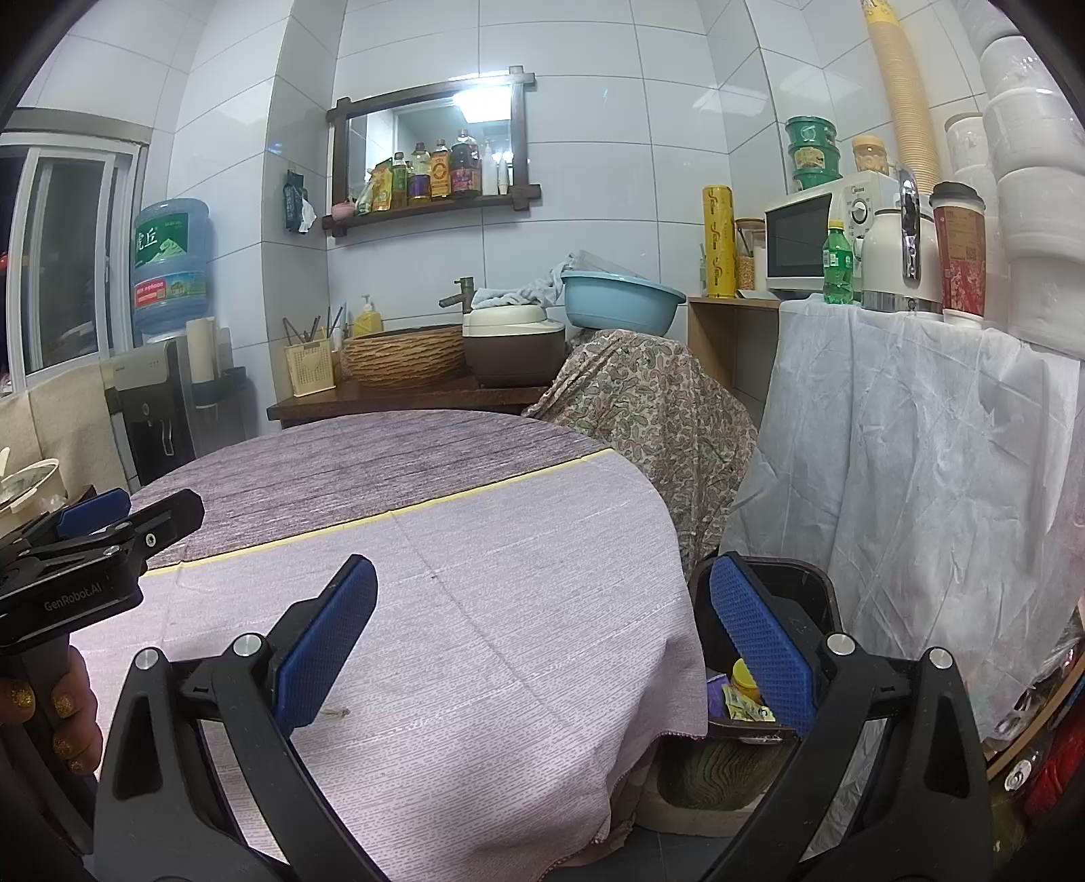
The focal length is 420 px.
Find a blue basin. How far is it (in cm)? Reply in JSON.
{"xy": [601, 301], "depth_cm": 99.1}
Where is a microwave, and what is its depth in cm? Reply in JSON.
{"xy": [797, 224], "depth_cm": 74.0}
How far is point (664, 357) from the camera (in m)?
0.941
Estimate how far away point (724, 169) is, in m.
1.160
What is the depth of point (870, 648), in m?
0.371
